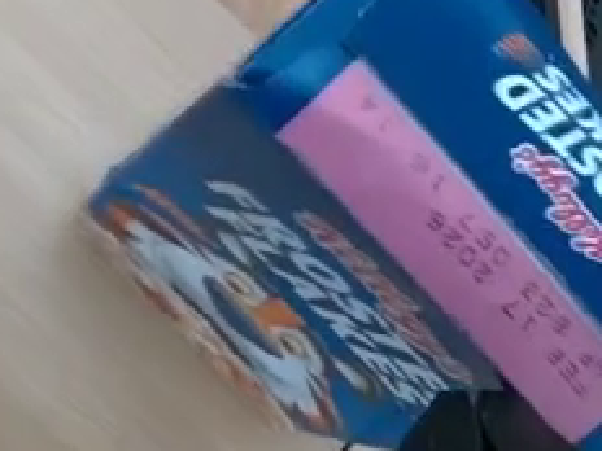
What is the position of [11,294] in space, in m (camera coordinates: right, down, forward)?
(-0.062, 0.015, 0.188)

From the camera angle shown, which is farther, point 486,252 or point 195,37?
point 195,37

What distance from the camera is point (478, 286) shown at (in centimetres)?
10.3

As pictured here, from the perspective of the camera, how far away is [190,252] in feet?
0.51

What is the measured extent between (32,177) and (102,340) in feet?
0.13

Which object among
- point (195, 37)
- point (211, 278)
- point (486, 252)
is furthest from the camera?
point (195, 37)

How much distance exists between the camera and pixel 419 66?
101 millimetres

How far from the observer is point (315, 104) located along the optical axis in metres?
0.10

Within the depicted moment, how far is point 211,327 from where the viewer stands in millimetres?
180

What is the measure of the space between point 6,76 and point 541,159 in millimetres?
132

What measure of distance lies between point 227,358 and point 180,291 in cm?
2.2

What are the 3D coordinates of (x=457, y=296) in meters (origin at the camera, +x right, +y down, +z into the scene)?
(0.020, 0.009, 0.104)

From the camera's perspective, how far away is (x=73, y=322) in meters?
0.19

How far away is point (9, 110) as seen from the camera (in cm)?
19.2

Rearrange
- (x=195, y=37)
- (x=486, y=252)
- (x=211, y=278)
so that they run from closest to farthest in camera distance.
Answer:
(x=486, y=252), (x=211, y=278), (x=195, y=37)

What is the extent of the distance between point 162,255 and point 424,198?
0.247 feet

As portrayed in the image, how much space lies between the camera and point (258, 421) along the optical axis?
8.01 inches

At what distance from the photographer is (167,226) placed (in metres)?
0.15

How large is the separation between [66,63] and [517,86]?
12.5 centimetres

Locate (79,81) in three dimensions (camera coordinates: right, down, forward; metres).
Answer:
(-0.049, -0.032, 0.198)

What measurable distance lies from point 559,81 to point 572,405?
0.04 meters
